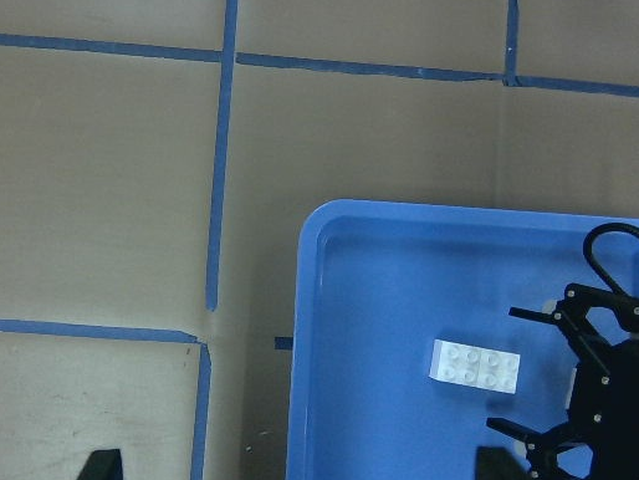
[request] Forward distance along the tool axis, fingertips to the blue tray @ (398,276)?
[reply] 32.9 cm.
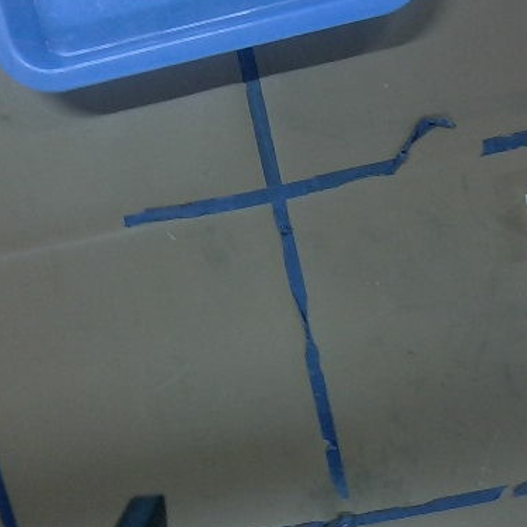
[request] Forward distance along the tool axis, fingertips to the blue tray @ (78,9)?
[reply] 27.0 cm.
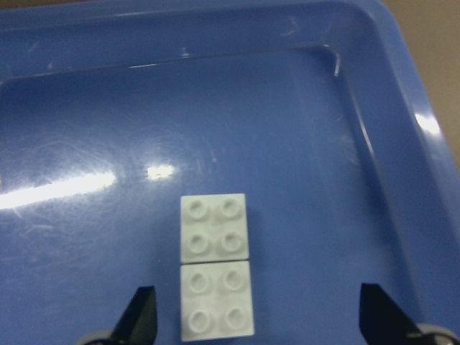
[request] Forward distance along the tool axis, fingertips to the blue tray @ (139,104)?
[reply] 5.3 cm.
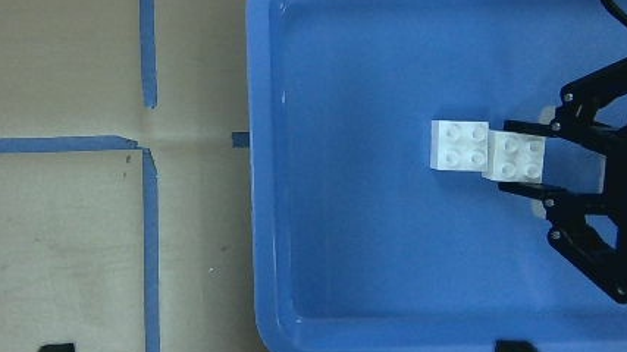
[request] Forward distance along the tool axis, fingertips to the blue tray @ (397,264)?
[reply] 29.0 cm.
